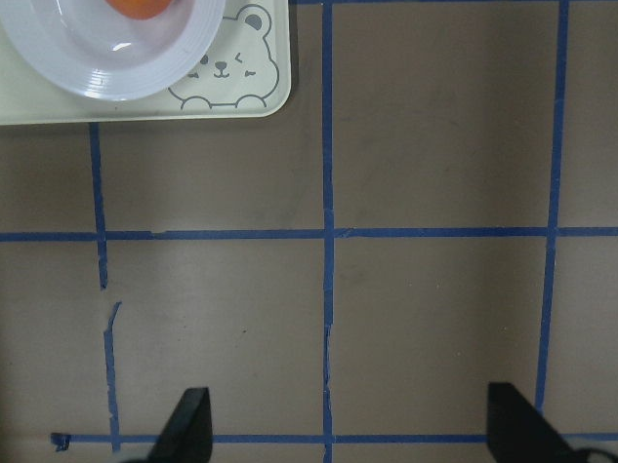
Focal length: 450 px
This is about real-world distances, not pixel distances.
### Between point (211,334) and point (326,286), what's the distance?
13.8 centimetres

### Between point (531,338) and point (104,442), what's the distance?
49.5 centimetres

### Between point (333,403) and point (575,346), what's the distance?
27.6 centimetres

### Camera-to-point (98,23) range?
45.5 centimetres

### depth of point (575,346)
49.3 centimetres

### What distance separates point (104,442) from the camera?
52.0 centimetres

